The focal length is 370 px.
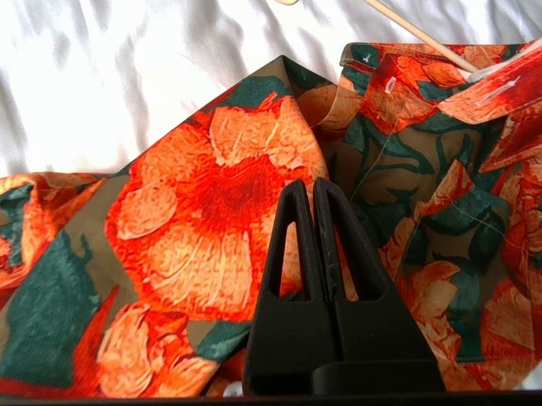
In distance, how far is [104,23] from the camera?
21.2 cm

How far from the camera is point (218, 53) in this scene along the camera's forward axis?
0.230 metres

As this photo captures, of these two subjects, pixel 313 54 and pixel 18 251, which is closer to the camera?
pixel 18 251

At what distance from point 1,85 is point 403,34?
0.264 m

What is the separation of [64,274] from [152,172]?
62 millimetres

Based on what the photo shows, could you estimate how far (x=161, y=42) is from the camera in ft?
0.722

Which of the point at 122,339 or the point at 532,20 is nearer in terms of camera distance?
the point at 122,339

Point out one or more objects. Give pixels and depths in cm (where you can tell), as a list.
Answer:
- shirt (209, 214)
- thin bar (419, 33): 27.8 cm

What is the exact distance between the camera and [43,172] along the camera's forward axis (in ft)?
0.591

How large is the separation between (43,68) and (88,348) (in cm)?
14.8

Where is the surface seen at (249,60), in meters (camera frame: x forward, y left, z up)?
(0.236, 0.014, 0.092)

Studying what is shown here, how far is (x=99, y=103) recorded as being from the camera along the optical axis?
205 mm

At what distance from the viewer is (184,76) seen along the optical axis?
22.1 cm

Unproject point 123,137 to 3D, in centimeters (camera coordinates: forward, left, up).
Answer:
(20.5, 8.2, 3.7)

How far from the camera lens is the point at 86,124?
0.201 m

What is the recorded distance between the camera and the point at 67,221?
6.85 inches

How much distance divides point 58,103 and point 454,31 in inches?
11.48

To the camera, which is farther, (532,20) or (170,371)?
(532,20)
